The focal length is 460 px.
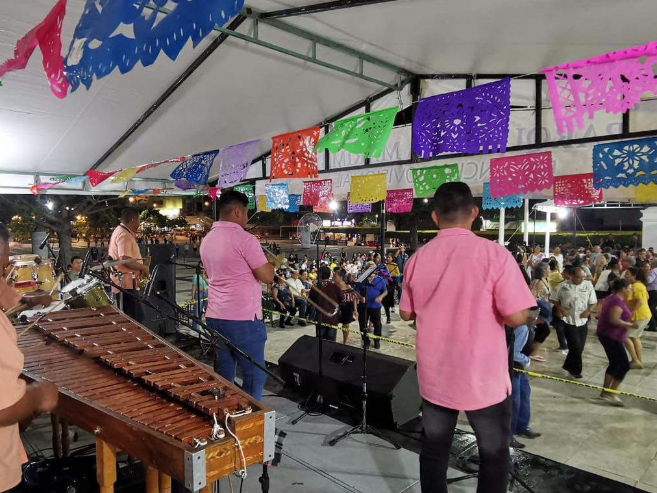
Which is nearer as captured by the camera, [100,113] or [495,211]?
[100,113]

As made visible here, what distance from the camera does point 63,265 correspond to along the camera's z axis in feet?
29.8

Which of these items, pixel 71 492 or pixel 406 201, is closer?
pixel 71 492

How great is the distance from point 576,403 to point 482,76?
17.6 feet

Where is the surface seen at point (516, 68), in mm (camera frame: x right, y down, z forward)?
(2867, -2730, 7348)

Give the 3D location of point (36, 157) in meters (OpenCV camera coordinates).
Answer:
(-5.99, -1.82, 9.14)

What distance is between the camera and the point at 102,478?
210cm

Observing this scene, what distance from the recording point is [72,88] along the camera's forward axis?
9.66 feet

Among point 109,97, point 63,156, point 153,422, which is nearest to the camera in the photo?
point 153,422

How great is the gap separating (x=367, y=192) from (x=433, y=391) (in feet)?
23.1

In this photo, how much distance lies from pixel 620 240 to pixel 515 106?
32.3m

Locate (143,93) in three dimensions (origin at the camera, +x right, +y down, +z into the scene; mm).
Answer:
(-2997, -2458, 7320)

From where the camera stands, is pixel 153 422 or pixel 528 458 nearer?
pixel 153 422

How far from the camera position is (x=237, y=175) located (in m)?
9.45

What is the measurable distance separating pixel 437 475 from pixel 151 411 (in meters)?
1.69

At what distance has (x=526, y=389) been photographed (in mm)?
4472

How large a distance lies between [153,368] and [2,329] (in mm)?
1133

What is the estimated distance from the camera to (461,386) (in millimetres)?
2600

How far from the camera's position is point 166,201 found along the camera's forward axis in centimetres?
3874

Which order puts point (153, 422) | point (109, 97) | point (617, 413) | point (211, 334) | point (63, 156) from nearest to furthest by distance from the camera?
1. point (153, 422)
2. point (211, 334)
3. point (617, 413)
4. point (109, 97)
5. point (63, 156)

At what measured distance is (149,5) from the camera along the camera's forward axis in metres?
2.18

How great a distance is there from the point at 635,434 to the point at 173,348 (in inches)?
181

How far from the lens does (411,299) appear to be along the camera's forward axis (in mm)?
2866
